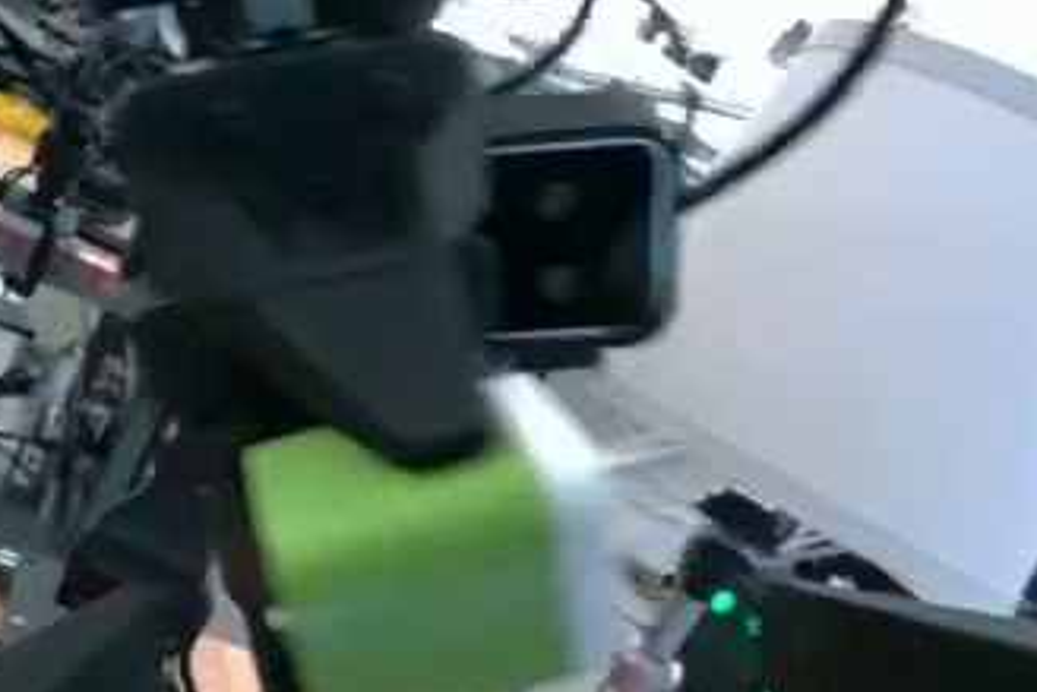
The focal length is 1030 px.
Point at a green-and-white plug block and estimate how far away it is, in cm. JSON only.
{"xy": [441, 570], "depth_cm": 11.1}
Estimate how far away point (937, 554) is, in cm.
44.4
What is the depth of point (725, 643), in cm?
363.4
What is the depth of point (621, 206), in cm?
21.7
